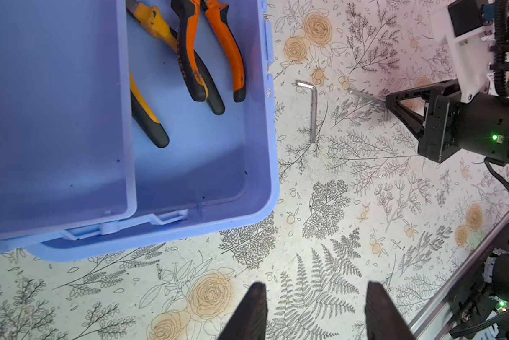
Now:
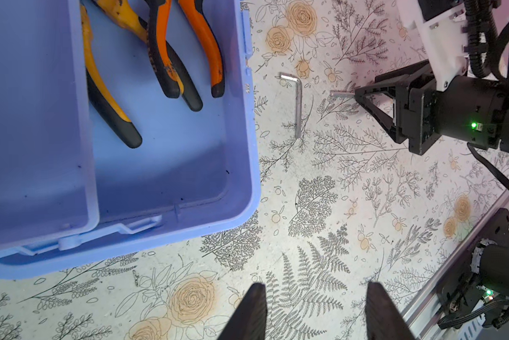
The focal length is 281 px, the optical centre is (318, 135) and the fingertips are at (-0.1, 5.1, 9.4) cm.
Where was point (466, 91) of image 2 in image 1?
[488, 106]
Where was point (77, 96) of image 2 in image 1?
[121, 96]
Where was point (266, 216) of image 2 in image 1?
[281, 217]
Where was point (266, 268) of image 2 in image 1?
[281, 268]
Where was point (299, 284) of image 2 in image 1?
[312, 285]
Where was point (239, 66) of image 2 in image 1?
[261, 72]
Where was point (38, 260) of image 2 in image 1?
[80, 245]
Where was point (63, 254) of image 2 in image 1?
[103, 240]
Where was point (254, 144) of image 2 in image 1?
[273, 146]
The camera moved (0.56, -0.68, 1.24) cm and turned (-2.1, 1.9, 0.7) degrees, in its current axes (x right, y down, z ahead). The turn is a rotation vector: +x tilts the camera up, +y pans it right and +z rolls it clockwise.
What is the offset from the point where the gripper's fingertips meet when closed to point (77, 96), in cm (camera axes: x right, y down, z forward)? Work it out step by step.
In image 1: (121, 96)
Lens distortion: small
Without the rotation = (121, 96) rotated by (2.1, -1.9, -0.7) degrees = (105, 87)
Shift in x = 105 - 77 = 28 px
Pixels from centre = 105 - 318 = -213 px
Depth = (focal length · move right - pixels from centre · move ahead) / shift = (281 · 0.56 - (-213) · 1.24) / 28 = (157.36 - (-264.12)) / 28 = 421.48 / 28 = 15.1 cm
Right of the camera = (x - centre x) · depth / focal length = (77 - 318) · 15.1 / 281 = -13.0 cm
Down from the camera = (y - centre y) · depth / focal length = (96 - 135) · 15.1 / 281 = -2.1 cm
From the fingertips = (right, down, depth) - fingertips = (-13.0, -2.1, 15.1) - (-0.1, 5.1, 9.4) = (-12.9, -7.2, 5.7) cm
Would the fingertips close on that exact spot? no
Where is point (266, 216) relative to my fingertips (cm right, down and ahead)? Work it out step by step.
In image 1: (281, 217)
Lens distortion: small
Without the rotation = (281, 217) rotated by (2.1, -1.9, -0.7) degrees = (273, 207)
Shift in y = 207 - 216 = -9 px, too small to triangulate
Depth ≈ 29.0 cm
Right of the camera ≈ -5.3 cm
Down from the camera ≈ 7.8 cm
From the fingertips = (right, down, depth) - fingertips = (-5.3, 7.8, 29.0) - (-0.1, 5.1, 9.4) = (-5.2, 2.7, 19.6) cm
Would the fingertips close on that exact spot? no
